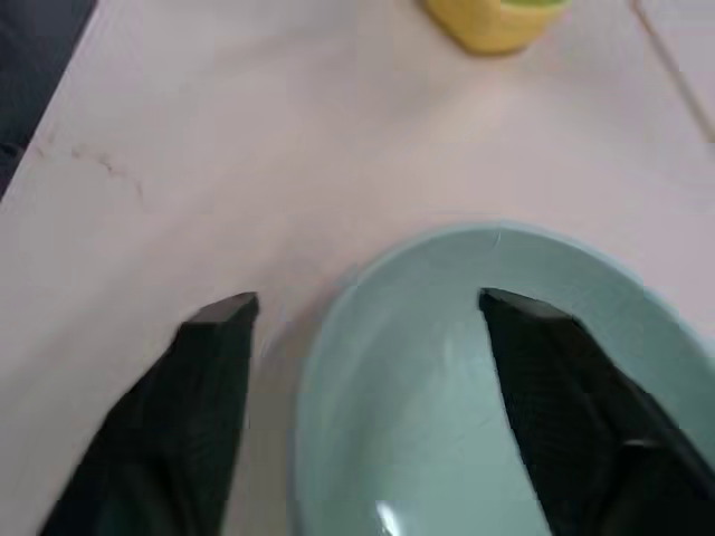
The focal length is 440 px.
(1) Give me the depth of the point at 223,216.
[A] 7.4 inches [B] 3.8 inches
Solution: [A] 7.4 inches
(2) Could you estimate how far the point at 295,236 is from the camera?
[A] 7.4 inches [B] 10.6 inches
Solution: [A] 7.4 inches
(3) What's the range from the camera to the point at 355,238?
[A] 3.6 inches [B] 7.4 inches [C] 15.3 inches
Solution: [B] 7.4 inches
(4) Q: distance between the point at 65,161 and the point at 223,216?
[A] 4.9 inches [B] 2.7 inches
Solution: [B] 2.7 inches
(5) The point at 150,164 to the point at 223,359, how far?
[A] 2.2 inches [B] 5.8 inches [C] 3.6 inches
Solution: [B] 5.8 inches
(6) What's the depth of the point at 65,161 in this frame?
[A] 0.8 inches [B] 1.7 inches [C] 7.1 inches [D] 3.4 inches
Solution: [C] 7.1 inches
